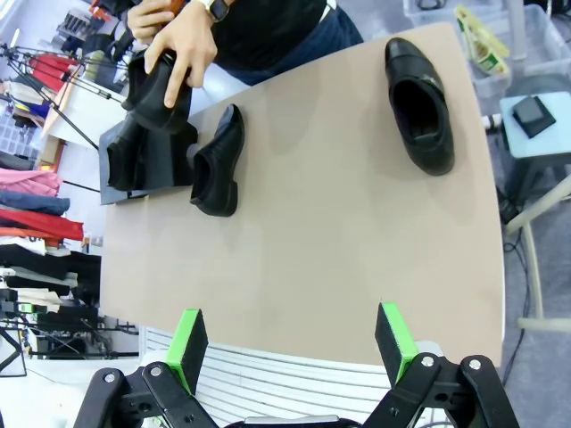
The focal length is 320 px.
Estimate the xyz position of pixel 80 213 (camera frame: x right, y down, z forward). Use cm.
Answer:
(-279.8, -10.2, 378.0)

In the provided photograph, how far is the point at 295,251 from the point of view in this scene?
586 mm

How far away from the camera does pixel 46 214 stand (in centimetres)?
168.8

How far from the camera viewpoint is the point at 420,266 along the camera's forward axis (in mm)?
453

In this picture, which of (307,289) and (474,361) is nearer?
(474,361)

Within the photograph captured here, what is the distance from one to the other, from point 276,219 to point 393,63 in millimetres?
356

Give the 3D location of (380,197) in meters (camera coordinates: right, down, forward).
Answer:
(0.150, -0.038, 0.510)

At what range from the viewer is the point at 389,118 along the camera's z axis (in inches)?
20.61

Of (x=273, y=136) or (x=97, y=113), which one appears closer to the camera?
(x=273, y=136)

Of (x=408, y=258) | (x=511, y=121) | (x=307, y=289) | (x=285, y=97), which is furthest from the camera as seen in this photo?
(x=511, y=121)

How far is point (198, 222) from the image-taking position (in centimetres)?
75.7

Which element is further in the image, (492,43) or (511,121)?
(492,43)

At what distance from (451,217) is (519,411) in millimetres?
1129

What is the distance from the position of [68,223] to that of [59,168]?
15.084 feet

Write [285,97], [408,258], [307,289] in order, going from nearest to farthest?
[408,258]
[307,289]
[285,97]

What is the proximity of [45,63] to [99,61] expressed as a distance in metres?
0.735

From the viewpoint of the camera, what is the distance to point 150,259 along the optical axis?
86.0cm

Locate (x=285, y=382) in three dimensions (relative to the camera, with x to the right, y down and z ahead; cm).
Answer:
(-0.6, 37.7, 69.7)

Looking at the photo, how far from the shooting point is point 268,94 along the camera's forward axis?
0.701 meters

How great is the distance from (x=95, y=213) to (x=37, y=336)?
163.9 centimetres

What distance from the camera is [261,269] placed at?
0.622m

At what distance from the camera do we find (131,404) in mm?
95

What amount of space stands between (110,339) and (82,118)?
7.547ft
